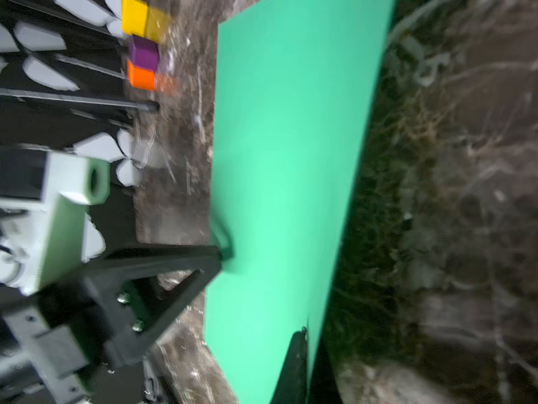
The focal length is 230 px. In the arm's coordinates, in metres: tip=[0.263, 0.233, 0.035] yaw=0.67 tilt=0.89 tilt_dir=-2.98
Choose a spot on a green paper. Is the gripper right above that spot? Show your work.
Green paper: pixel (299, 52)
Where the gripper would land: (342, 313)
Gap right in the picture ≈ -0.021 m
Gap up in the picture ≈ 0.120 m
Picture right, in the arm's axes = (cos(yaw), sin(yaw)) = (cos(0.67), sin(0.67)) = (0.784, 0.621)
Picture up, in the arm's axes = (-sin(yaw), cos(yaw)) = (-0.621, 0.784)
Move = gap right × picture right + gap up × picture up = -0.021 × (0.784, 0.621) + 0.120 × (-0.621, 0.784) = (-0.091, 0.081) m
New position = tip + move = (0.263, 0.233) + (-0.091, 0.081) = (0.172, 0.314) m
Distance to move = √((-0.091)² + 0.081²) = 0.122 m
Lined up (within 0.02 m)? 0.122 ≥ 0.02, so no
